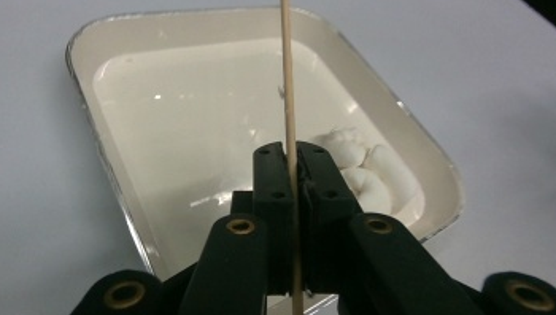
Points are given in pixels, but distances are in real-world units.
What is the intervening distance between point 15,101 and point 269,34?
0.454 ft

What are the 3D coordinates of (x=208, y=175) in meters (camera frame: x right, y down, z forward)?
(-0.030, 0.008, 0.146)

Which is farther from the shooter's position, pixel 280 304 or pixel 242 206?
pixel 280 304

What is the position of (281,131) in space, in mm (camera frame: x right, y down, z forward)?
(2, -13, 175)

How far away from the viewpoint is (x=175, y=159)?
0.145 metres

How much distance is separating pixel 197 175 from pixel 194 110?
36mm

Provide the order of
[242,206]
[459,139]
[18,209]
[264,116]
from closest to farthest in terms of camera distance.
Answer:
[242,206], [18,209], [264,116], [459,139]

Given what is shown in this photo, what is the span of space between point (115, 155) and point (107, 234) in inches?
1.24

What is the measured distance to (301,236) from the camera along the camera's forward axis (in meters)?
0.081

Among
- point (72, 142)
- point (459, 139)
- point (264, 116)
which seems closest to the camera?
point (72, 142)

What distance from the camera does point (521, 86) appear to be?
29.7 cm

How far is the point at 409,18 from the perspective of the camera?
0.985ft

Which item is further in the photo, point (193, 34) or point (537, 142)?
point (537, 142)

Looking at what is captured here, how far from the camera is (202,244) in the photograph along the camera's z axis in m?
0.128

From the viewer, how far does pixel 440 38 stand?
298 mm

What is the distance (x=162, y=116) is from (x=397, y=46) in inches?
7.53

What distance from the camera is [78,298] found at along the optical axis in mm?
105

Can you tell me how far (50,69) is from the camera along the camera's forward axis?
0.492 ft

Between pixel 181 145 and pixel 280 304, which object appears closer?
pixel 280 304

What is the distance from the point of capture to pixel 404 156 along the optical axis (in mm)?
189

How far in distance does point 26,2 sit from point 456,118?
263 mm

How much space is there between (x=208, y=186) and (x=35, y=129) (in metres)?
0.073

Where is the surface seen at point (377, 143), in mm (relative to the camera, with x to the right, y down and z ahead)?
(54, -7, 193)
